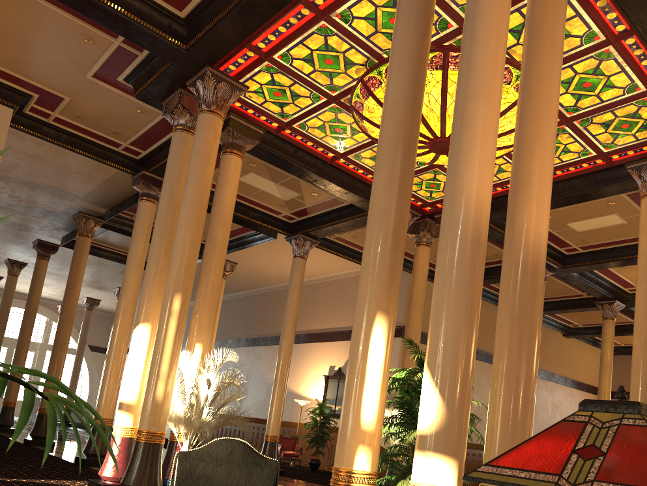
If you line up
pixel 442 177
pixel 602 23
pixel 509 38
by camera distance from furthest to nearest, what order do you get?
1. pixel 442 177
2. pixel 509 38
3. pixel 602 23

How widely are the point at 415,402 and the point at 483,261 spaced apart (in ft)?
4.89

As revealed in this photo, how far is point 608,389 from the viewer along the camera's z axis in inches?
601

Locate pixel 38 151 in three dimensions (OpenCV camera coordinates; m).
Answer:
(-6.10, -1.89, 13.15)

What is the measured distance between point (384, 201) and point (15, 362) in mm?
16370

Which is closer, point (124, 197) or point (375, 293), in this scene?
point (375, 293)

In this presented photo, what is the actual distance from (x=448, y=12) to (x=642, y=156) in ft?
14.6

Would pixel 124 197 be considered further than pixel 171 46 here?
Yes

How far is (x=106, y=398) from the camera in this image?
1092 cm

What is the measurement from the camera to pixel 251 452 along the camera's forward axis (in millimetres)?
2983

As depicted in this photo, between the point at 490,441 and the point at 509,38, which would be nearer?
the point at 490,441

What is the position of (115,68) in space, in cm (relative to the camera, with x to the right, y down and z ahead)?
(-317, -259, 947)

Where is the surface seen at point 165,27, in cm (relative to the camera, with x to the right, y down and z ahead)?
(-205, -273, 810)

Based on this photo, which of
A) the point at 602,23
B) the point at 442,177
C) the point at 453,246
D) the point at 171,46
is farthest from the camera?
the point at 442,177

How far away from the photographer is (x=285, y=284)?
21.1 m

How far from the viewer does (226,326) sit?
23.7m

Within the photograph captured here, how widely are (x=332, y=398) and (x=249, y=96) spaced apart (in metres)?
10.3

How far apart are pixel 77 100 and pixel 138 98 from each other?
166 cm

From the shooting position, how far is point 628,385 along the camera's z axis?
2292cm

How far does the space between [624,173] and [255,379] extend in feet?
48.8

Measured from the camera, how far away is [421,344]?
53.0 ft

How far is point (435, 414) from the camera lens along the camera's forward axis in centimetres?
361

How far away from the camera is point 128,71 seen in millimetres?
9435
